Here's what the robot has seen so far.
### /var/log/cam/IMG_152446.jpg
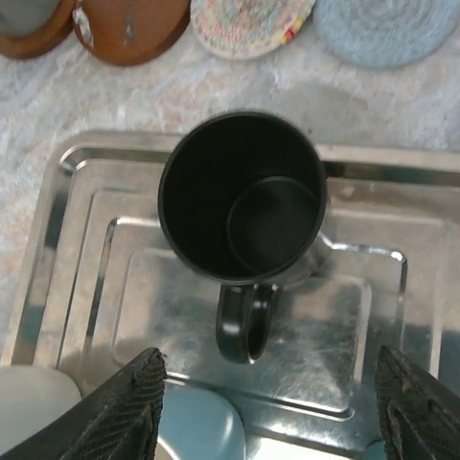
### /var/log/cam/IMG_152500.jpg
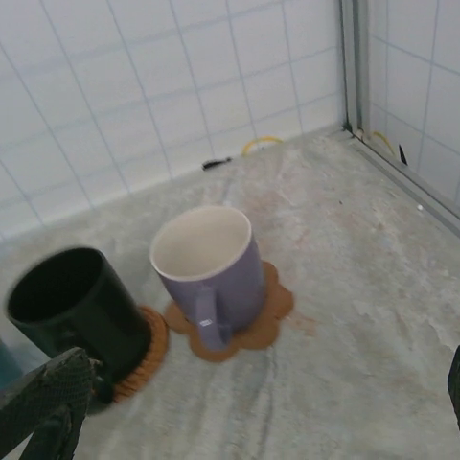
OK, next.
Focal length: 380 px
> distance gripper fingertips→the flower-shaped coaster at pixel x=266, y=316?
255 mm.
